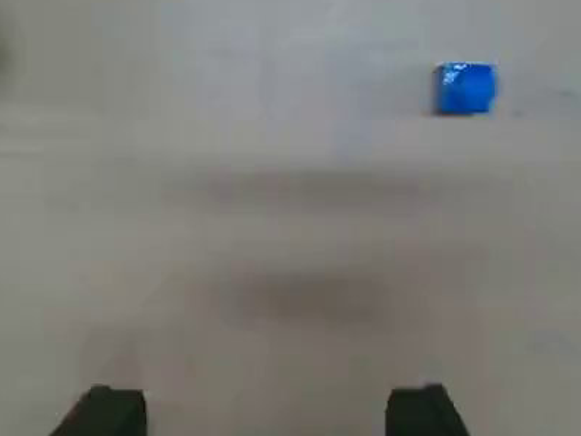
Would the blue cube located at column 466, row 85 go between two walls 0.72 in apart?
no

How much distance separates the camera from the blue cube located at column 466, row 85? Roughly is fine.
36 cm or so.

